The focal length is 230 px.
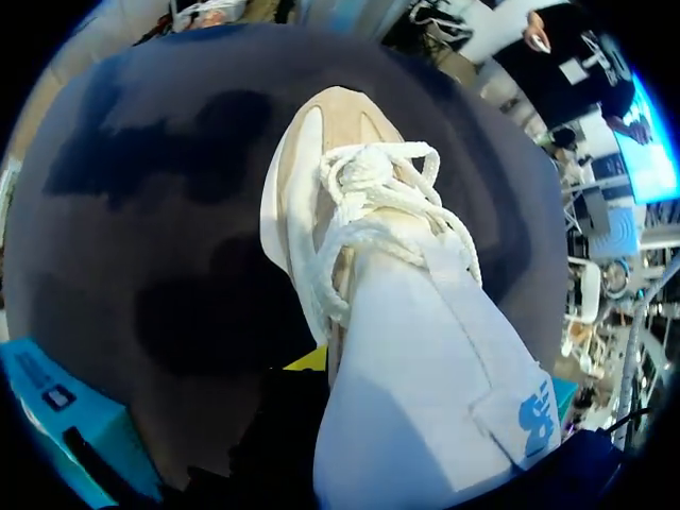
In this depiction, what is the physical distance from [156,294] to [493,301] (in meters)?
0.446

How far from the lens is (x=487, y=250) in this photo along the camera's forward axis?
0.945 feet

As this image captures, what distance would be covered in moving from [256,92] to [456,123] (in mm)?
319

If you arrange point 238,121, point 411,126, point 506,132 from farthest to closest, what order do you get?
point 506,132, point 411,126, point 238,121

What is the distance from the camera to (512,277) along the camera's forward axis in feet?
1.005

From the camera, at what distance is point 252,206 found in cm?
20.7

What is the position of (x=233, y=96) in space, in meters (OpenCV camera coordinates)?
(-0.133, -0.208, 0.205)

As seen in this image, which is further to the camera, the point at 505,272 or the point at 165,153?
the point at 505,272

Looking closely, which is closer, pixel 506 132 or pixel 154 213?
pixel 154 213

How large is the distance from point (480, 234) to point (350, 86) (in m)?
0.286

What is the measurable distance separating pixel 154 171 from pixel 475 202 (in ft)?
1.418

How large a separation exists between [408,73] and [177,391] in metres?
0.574

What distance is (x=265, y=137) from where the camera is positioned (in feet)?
0.701

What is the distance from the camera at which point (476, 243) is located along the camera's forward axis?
281 millimetres

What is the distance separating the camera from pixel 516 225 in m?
0.320

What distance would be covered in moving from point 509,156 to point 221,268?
21.58 inches

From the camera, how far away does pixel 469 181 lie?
288 millimetres

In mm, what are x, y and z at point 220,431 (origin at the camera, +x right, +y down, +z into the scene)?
(-137, 199, 177)

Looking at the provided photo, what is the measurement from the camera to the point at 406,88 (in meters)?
0.274

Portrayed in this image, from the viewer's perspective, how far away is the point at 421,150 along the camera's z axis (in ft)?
0.307

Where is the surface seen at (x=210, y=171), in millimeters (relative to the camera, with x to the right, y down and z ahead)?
(-134, -94, 197)

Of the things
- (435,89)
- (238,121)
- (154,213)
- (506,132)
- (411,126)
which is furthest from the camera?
(506,132)

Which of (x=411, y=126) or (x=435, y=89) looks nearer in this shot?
(x=411, y=126)
